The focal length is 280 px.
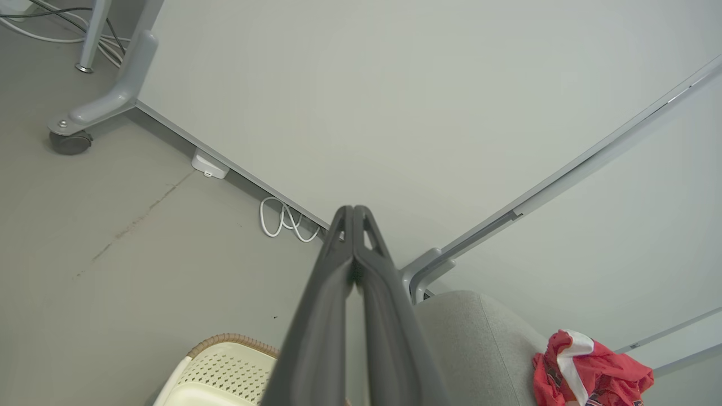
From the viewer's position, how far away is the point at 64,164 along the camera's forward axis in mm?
519

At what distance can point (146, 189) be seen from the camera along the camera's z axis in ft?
2.01

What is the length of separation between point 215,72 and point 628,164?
1080 millimetres

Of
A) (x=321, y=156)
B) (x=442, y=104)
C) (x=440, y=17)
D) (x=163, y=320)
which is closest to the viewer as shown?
(x=163, y=320)

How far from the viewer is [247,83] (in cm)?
63.4

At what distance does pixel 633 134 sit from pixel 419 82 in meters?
0.58

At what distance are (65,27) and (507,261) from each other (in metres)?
1.55

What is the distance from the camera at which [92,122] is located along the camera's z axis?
0.55m

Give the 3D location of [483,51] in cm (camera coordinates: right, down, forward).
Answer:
(26.3, -31.1, 58.7)

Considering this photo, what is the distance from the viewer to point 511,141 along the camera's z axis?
70.1 centimetres

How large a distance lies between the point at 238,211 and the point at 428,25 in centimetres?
64.9

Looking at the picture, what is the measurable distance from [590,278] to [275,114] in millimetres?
1185

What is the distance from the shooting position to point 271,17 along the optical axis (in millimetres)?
559

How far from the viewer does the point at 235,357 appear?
411mm

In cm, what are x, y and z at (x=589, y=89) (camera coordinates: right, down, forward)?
(53.3, -24.6, 62.5)

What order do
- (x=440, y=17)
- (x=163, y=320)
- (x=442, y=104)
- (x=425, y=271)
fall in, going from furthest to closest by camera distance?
1. (x=425, y=271)
2. (x=442, y=104)
3. (x=440, y=17)
4. (x=163, y=320)

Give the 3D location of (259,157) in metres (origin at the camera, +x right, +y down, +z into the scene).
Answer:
(-0.273, -0.102, 0.739)

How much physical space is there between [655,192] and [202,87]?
1.25 m

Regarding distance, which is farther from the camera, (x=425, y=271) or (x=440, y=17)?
(x=425, y=271)

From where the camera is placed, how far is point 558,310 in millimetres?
1076

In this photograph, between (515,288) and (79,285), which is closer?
(79,285)

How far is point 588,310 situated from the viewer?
41.84 inches

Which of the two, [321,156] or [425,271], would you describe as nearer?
[321,156]
